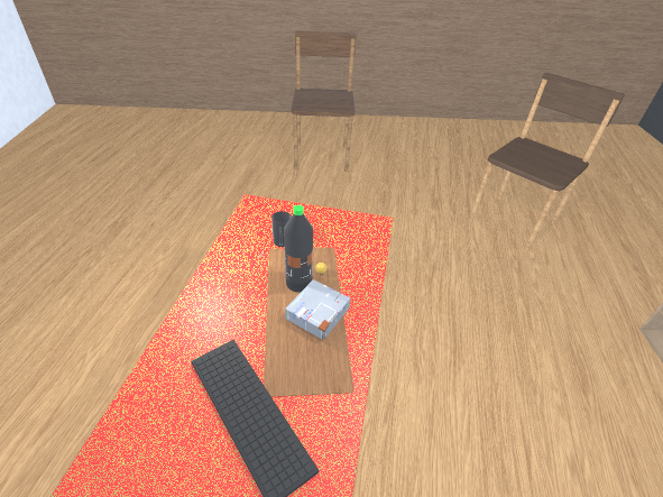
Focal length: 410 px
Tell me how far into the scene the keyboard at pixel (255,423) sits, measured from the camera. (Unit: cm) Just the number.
100
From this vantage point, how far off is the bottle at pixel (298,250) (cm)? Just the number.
122
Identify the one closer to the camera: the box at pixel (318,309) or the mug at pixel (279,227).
box
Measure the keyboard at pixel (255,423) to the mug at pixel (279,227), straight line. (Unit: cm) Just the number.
67
